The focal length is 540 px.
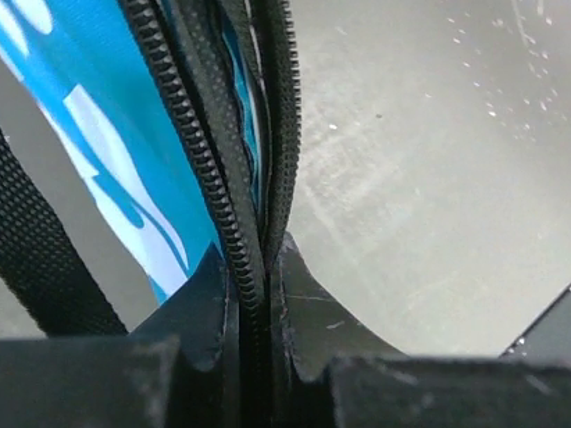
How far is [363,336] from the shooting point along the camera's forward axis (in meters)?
0.083

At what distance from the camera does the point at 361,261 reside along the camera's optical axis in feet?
1.057

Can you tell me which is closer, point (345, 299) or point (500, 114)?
point (345, 299)

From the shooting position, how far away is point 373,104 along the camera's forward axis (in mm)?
313

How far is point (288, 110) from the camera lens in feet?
0.324

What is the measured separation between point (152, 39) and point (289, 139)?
0.109 feet

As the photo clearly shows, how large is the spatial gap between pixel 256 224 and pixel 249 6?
3.9 centimetres

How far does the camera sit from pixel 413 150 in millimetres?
326

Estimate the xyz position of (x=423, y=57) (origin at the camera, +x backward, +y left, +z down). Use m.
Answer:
(-0.322, -0.082, -0.093)

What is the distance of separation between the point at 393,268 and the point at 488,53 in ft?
0.482

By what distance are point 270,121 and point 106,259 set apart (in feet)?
0.632

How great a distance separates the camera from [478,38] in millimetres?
335

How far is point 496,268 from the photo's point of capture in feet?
1.179

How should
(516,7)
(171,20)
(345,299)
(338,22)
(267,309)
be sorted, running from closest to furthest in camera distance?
(171,20)
(267,309)
(338,22)
(345,299)
(516,7)

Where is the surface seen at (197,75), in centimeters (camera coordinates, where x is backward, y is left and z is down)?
(-8.6, 1.4, -2.2)

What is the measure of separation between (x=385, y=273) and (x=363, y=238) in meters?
0.026

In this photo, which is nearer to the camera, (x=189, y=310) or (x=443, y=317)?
(x=189, y=310)

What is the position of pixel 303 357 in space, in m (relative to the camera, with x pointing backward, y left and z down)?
(-0.073, -0.002, 0.019)

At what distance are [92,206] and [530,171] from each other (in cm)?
27.4

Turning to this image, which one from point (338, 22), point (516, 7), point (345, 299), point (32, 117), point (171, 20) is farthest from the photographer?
point (516, 7)

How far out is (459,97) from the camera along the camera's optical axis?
334 mm

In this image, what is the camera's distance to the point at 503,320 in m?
0.366

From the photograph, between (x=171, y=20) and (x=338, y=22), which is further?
(x=338, y=22)
